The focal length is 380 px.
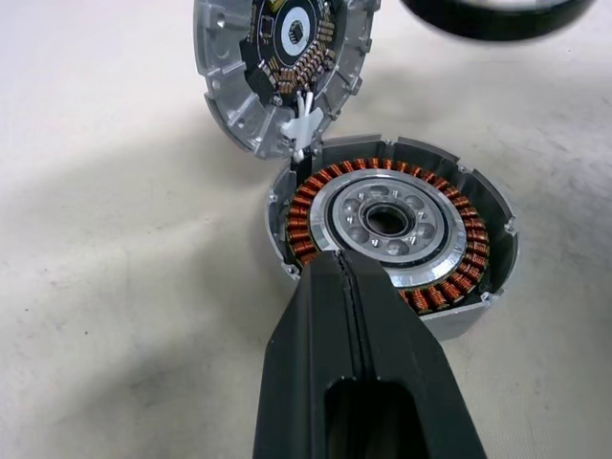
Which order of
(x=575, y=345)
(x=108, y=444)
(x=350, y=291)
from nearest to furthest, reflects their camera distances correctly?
1. (x=350, y=291)
2. (x=108, y=444)
3. (x=575, y=345)

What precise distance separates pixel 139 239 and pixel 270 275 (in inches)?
2.34

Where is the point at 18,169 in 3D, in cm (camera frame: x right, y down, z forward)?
(-14.3, -3.1, 18.7)

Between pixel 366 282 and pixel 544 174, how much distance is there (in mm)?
170

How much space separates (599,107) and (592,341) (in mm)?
178

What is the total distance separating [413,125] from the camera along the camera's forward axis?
0.220m

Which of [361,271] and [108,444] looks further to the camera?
[108,444]

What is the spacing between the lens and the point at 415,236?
0.448 ft

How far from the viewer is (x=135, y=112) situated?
0.219m

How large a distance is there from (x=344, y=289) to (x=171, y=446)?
82 mm

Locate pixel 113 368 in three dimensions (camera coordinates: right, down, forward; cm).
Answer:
(-6.5, 4.7, 12.7)

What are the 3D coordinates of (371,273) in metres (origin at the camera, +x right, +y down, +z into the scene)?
(0.014, 0.009, 0.080)

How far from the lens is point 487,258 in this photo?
5.29 inches

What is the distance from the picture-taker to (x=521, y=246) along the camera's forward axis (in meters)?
0.166

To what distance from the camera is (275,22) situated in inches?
4.91

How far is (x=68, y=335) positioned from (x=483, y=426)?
143mm

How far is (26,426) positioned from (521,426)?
154 mm

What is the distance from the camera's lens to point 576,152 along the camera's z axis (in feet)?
0.685

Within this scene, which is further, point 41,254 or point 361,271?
point 41,254

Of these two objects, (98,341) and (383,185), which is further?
(383,185)

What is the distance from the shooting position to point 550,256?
0.532 feet

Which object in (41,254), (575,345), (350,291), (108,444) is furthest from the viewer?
(41,254)

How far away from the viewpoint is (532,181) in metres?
0.193
